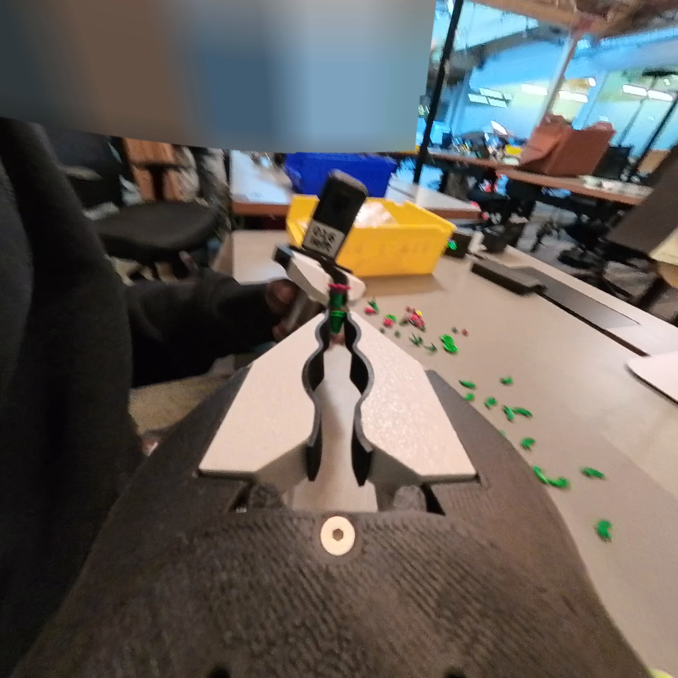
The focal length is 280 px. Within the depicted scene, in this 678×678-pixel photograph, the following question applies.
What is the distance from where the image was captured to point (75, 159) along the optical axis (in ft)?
3.683

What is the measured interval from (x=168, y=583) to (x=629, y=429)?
447 mm

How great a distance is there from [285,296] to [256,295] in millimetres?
63

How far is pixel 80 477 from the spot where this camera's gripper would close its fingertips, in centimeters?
17.6

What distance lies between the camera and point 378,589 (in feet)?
0.144

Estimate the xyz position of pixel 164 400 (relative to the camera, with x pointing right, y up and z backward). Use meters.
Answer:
(-0.203, -0.072, -0.331)

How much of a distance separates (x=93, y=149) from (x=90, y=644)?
5.636 feet

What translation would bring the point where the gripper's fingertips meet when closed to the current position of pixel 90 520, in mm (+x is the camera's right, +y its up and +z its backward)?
(-138, -115, -6)

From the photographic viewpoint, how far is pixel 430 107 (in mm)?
1433

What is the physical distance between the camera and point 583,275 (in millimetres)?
2085

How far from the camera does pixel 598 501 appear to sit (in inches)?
9.70

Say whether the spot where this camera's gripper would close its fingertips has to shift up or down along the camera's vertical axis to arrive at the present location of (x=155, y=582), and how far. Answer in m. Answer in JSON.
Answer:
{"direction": "down", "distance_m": 0.052}

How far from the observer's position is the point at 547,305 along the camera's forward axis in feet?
1.780

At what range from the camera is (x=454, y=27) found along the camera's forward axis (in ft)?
4.152

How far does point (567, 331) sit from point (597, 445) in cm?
24.5

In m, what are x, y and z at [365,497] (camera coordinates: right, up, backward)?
(0.022, -0.128, -0.231)

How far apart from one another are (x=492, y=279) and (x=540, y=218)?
446.0cm

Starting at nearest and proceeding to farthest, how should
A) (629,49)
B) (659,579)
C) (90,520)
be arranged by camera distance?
1. (90,520)
2. (659,579)
3. (629,49)

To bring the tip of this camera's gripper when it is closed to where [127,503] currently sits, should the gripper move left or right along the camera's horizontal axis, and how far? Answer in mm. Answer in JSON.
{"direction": "left", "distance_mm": 43}

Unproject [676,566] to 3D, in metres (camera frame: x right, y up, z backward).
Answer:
(0.253, -0.170, -0.213)

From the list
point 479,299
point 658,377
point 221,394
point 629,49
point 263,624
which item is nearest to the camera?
point 263,624

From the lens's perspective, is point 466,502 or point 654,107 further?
point 654,107

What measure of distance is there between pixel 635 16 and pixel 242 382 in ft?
28.186

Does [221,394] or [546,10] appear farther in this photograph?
[546,10]

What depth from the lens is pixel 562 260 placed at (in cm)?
263.0

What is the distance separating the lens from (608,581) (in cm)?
20.2

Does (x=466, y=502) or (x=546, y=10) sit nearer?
(x=466, y=502)
